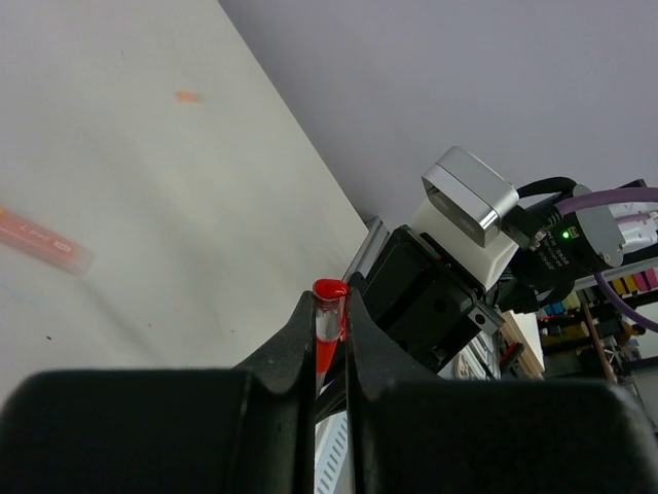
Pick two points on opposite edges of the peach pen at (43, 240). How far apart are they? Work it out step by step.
Physical span: about 2.3 cm
Edges: (36, 256), (48, 229)
Span in the image = sqrt((48 - 36)^2 + (256 - 229)^2) = 30 px
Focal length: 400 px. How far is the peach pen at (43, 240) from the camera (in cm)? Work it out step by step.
Depth = focal length * physical span / span in the image = 400 * 2.3 / 30 = 30.7 cm
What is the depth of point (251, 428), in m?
0.045
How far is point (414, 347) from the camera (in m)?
0.221
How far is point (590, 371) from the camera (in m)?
4.023
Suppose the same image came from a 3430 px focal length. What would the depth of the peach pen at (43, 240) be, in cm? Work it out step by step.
Depth = focal length * physical span / span in the image = 3430 * 2.3 / 30 = 263.0 cm
